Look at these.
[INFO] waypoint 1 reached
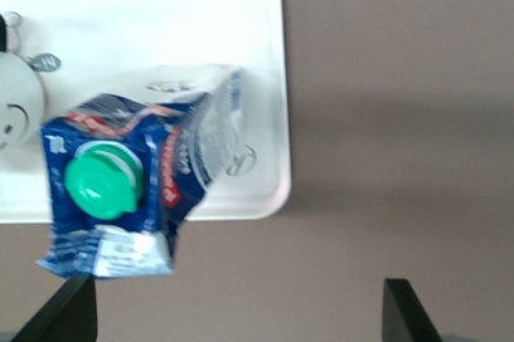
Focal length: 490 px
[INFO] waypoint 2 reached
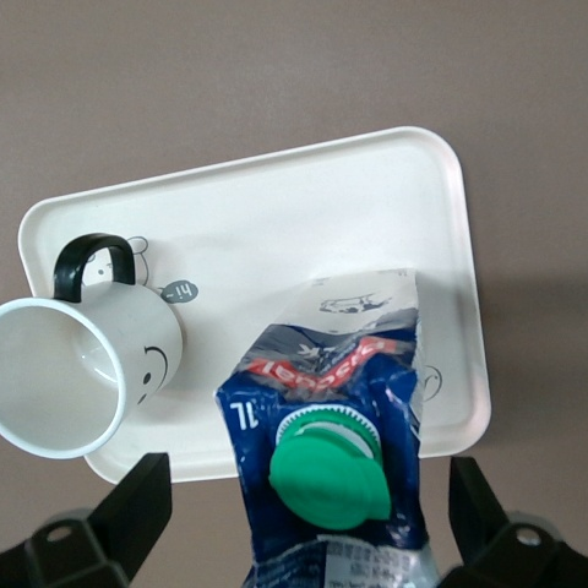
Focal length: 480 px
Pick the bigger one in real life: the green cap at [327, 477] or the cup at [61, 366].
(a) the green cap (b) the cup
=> (b) the cup
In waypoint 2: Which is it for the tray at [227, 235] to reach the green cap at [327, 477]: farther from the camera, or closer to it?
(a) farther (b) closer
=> (b) closer
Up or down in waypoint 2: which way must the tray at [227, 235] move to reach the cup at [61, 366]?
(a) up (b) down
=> (b) down
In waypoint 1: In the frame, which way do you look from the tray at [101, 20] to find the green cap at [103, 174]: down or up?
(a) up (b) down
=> (b) down
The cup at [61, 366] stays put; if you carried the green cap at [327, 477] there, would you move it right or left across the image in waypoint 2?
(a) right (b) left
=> (b) left
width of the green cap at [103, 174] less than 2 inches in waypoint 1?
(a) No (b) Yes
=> (b) Yes
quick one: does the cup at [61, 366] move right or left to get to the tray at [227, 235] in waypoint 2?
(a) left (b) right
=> (b) right
